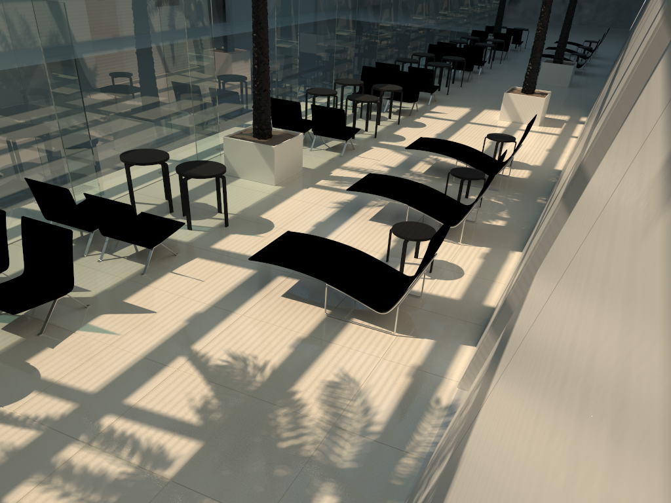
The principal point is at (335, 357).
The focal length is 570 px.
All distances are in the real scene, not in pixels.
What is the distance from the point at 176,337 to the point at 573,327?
5338mm

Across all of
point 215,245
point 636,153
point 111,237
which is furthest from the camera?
point 215,245

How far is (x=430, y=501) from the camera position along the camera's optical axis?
1.79 metres

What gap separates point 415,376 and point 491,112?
12053 mm

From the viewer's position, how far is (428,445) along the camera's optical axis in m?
4.76

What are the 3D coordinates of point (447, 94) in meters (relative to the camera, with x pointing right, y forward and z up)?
(3.25, 16.64, 7.67)

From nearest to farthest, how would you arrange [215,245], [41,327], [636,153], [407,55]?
[636,153] < [41,327] < [215,245] < [407,55]

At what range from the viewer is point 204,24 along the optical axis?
8.92 metres

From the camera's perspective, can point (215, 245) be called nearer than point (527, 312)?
No

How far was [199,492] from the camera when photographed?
13.9 ft

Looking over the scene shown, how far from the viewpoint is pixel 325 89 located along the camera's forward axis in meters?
12.6

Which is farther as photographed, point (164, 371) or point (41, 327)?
point (41, 327)

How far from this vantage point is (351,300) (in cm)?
664

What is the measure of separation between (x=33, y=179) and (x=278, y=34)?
6363 millimetres

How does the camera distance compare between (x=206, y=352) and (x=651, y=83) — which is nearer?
(x=651, y=83)

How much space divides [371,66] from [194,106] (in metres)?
8.16

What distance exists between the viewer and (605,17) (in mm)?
37165

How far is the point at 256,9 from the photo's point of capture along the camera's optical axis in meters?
8.67

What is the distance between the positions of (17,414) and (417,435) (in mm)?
3377

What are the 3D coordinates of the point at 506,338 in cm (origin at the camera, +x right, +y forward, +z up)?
(67, 223, 7)

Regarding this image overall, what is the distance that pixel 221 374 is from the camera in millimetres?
5387

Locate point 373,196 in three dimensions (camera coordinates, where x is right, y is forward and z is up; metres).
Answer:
(0.64, 9.47, 2.67)

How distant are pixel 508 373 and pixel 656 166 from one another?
0.67m
